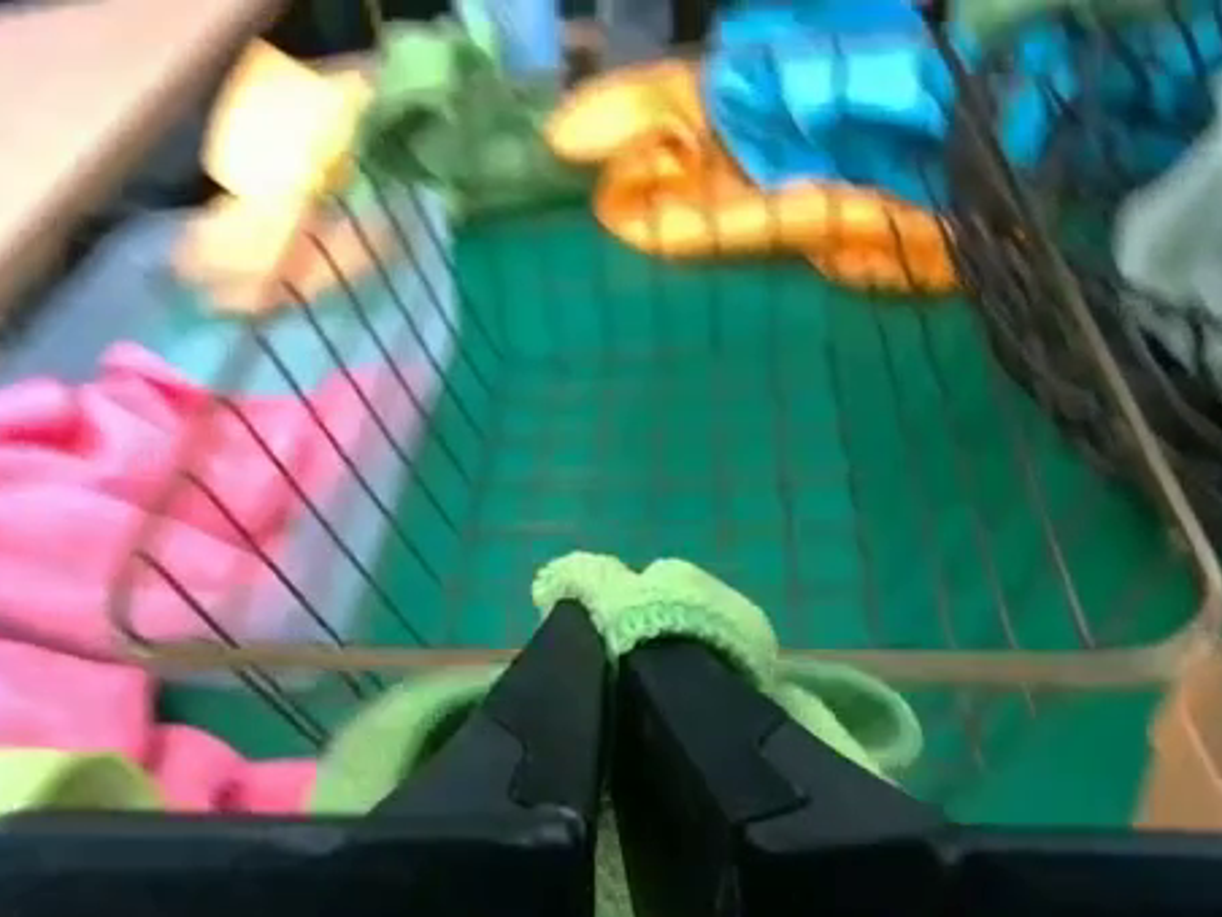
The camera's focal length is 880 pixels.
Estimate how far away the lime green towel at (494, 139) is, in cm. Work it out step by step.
Physical size ≈ 13.3 cm
Endpoints: (375, 81), (587, 184)
Size in pixels = sqrt((587 - 375)^2 + (184 - 81)^2) = 236 px
Distance from the camera = focal length * physical size / size in pixels = 880 * 13.3 / 236 = 49.6 cm
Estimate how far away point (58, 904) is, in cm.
3.5
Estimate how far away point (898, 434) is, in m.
0.35
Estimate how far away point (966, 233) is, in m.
0.30
